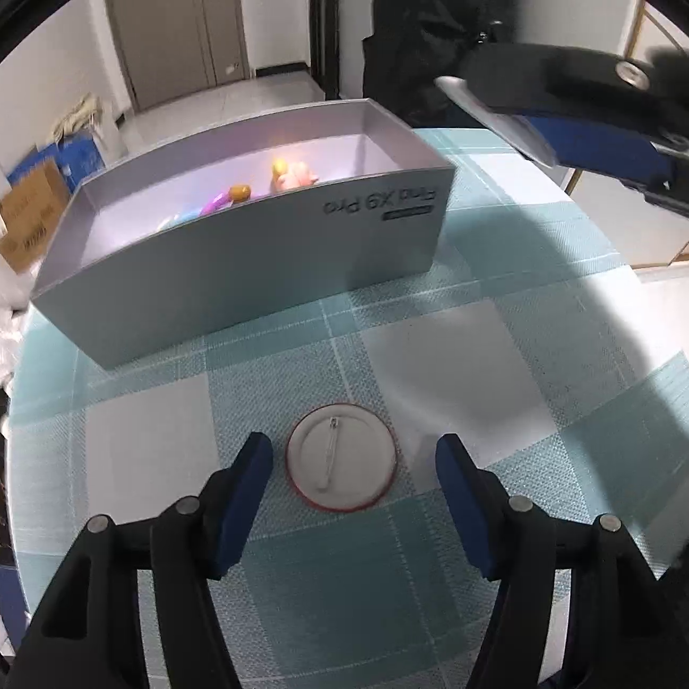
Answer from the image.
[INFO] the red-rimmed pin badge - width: 4.2 centimeters
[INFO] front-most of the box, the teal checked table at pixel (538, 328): The box
